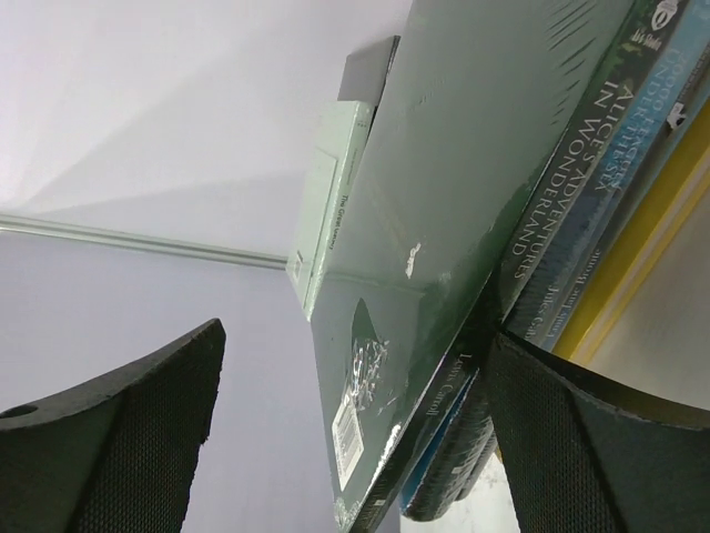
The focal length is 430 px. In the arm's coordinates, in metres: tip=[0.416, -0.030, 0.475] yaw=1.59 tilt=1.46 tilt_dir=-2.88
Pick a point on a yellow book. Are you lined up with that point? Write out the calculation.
Yellow book: pixel (681, 183)
Where the gripper would land, going straight down: (414, 335)
Offset right in the image ≈ 0.062 m
Offset up in the image ≈ 0.048 m
Image right, in the arm's axes = (cos(yaw), sin(yaw)) = (cos(1.59), sin(1.59)) = (-0.019, 1.000)
Image up, in the arm's axes = (-sin(yaw), cos(yaw)) = (-1.000, -0.019)
Move = offset right * image right + offset up * image up = 0.062 * (-0.019, 1.000) + 0.048 * (-1.000, -0.019) = (-0.049, 0.061) m
Target = tip + move = (0.416, -0.030) + (-0.049, 0.061) = (0.367, 0.031) m
Distance to move = sqrt((-0.049)^2 + 0.061^2) = 0.078 m
Lined up (within 0.02 m)? 0.078 >= 0.02, so no
